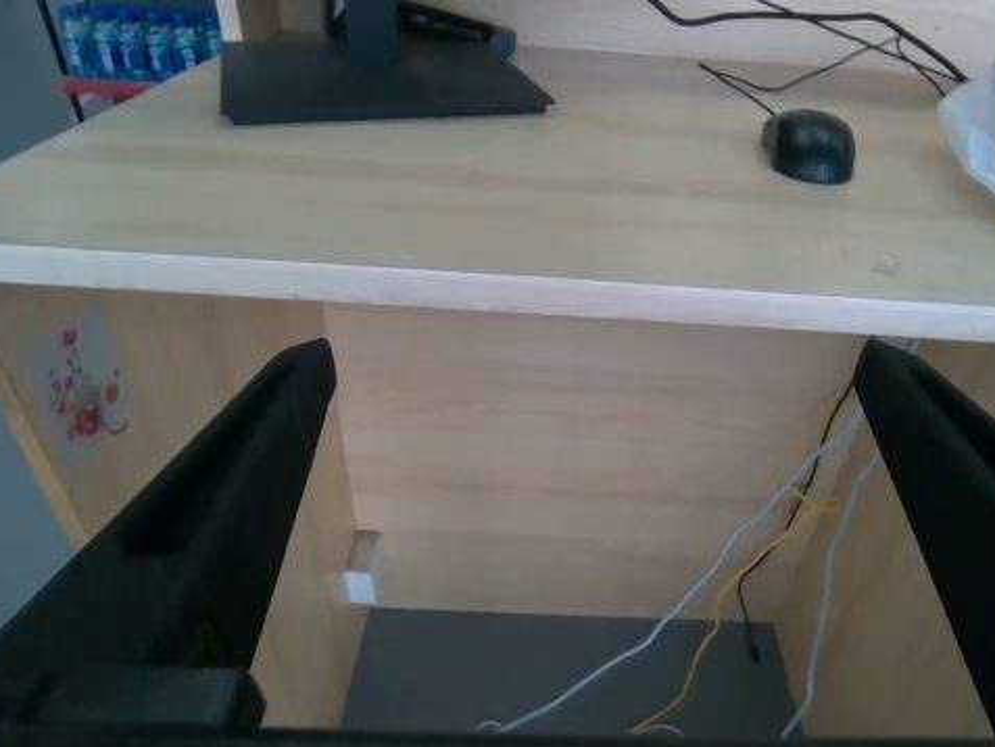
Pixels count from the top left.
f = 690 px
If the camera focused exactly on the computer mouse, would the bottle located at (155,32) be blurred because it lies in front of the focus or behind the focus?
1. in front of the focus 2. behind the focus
2.
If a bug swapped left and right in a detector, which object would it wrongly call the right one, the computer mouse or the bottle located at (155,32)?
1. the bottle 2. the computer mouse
1.
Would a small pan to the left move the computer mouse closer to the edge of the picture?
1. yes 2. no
1.
